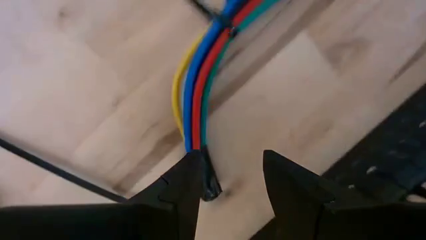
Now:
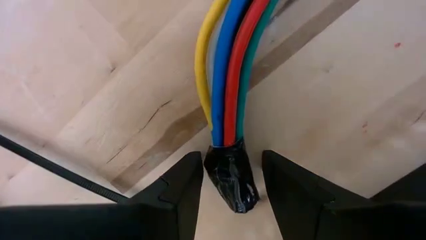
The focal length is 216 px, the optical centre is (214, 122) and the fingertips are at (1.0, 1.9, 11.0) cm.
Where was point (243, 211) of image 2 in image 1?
[209, 199]
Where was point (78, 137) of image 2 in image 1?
[90, 154]
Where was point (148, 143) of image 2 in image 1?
[141, 156]
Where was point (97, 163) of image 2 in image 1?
[103, 173]
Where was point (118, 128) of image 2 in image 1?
[119, 146]
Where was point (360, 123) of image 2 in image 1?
[289, 131]
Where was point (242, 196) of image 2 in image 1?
[207, 186]
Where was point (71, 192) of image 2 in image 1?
[82, 196]
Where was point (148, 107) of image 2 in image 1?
[141, 129]
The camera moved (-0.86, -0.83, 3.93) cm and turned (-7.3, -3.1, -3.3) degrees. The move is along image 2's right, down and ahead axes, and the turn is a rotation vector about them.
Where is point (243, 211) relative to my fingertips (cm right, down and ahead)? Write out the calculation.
Same point in image 1: (209, 199)
Lens distortion: small
Corrected for the turn = (209, 199) rotated by (7.3, 3.1, 3.3) degrees = (217, 169)
Disparity in y = 169 − 211 = -42 px
Pixels from centre = 169 − 122 = 47 px
Depth = (focal length × move down − pixels from centre × move ahead) / disparity = (216 × (-0.83) − 47 × 3.93) / (-42) = (-179.28 − 184.71) / (-42) = -363.99 / (-42) = 8.7 cm
Right of the camera = (x − centre x) × depth / focal length = (243 − 214) × 8.7 / 216 = 1.2 cm
Down from the camera = (y − centre y) × depth / focal length = (211 − 122) × 8.7 / 216 = 3.6 cm
Offset = (right, down, depth) − fingertips = (1.2, 3.6, 8.7) − (1.0, 1.9, 11.0) = (0.2, 1.7, -2.3) cm
Would closing now pinch that exact spot? maybe
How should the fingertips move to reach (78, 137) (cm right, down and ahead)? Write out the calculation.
Same point in image 1: (90, 154)
Lens distortion: small
Corrected for the turn = (90, 154) rotated by (7.3, 3.1, 3.3) degrees = (105, 119)
Disparity in x = 105 − 78 = 27 px
Pixels from centre = 105 − 214 = -109 px
Depth = (focal length × move right − pixels from centre × move ahead) / disparity = (216 × (-0.86) − (-109) × 3.93) / 27 = (-185.76 − (-428.37)) / 27 = 242.61 / 27 = 9.0 cm
Right of the camera = (x − centre x) × depth / focal length = (78 − 214) × 9.0 / 216 = -5.7 cm
Down from the camera = (y − centre y) × depth / focal length = (137 − 122) × 9.0 / 216 = 0.6 cm
Offset = (right, down, depth) − fingertips = (-5.7, 0.6, 9.0) − (1.0, 1.9, 11.0) = (-6.7, -1.3, -2.0) cm
Would closing now pinch that exact spot? no
